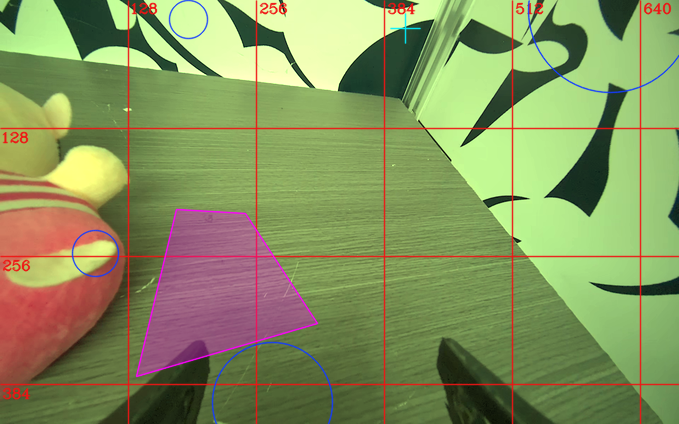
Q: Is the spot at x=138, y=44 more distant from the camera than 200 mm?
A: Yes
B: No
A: A: Yes
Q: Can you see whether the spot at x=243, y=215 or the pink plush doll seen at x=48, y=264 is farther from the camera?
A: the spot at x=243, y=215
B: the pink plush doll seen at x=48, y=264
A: A: the spot at x=243, y=215
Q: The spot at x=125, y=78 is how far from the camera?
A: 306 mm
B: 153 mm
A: A: 306 mm
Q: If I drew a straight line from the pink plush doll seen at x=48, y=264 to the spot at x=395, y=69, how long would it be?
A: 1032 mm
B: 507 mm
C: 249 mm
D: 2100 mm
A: B: 507 mm
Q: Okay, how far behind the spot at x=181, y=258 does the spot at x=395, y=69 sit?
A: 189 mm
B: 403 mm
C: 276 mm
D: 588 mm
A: C: 276 mm
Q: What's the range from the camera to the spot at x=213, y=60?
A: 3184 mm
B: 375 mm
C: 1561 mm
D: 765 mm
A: B: 375 mm
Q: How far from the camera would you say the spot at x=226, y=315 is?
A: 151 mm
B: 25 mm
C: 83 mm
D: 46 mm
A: A: 151 mm
